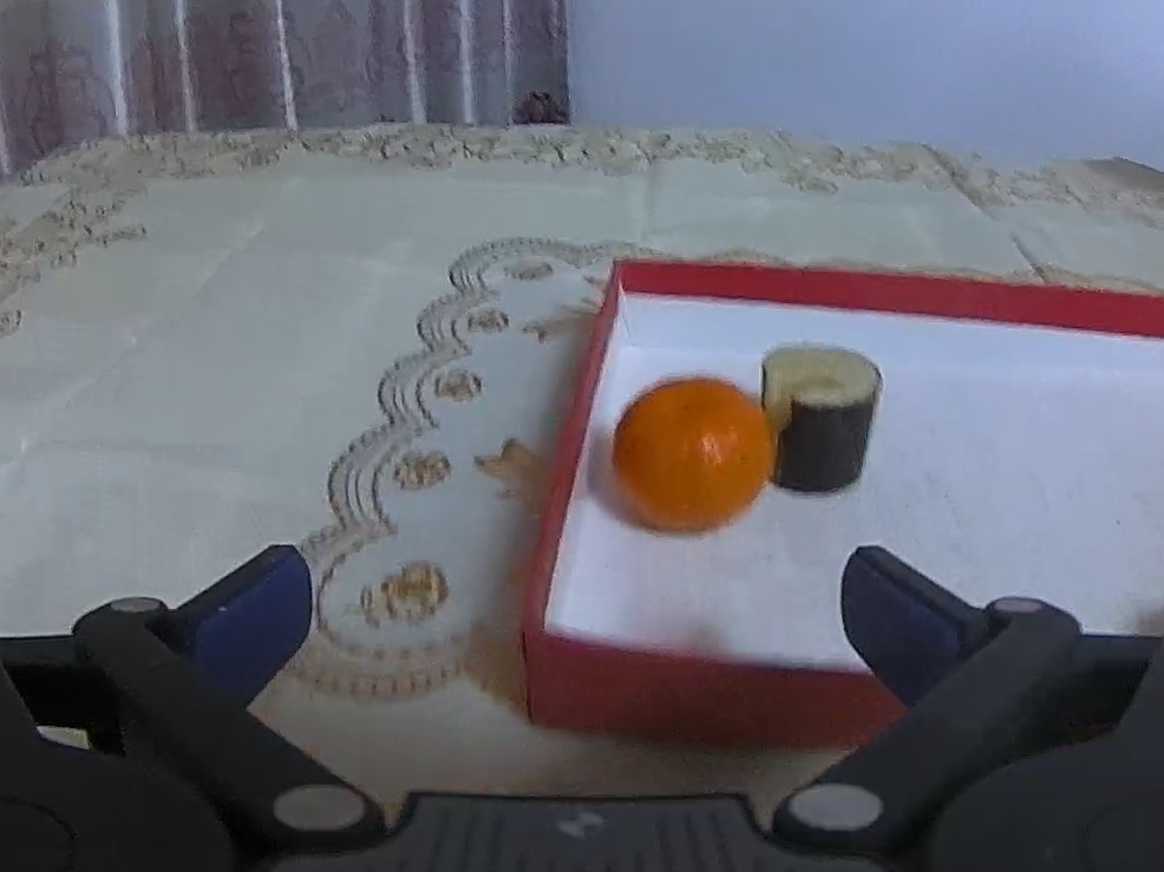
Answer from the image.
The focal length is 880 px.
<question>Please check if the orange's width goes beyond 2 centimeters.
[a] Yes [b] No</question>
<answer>a</answer>
